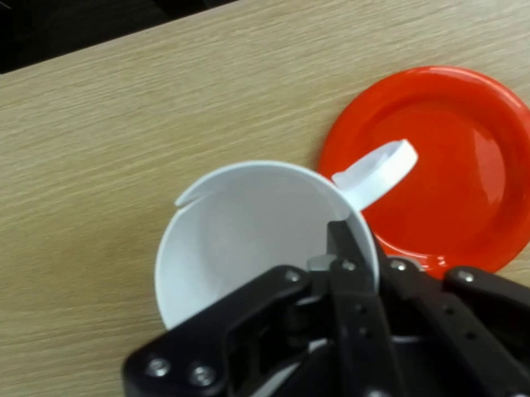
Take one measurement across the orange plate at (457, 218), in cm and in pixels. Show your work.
Actual size ≈ 13.3 cm
Opposite edges: (376, 83), (517, 253)
Apparent size = √((517 - 376)² + (253 - 83)²) = 221 px
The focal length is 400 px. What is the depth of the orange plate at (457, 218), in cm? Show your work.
Distance from the camera = focal length · actual size / apparent size = 400 · 13.3 / 221 = 24.1 cm
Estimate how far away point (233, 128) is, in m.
0.26
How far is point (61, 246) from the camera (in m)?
0.28
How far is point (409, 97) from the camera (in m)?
0.24
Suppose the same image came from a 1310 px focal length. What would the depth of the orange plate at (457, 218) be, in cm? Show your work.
Distance from the camera = focal length · actual size / apparent size = 1310 · 13.3 / 221 = 78.8 cm
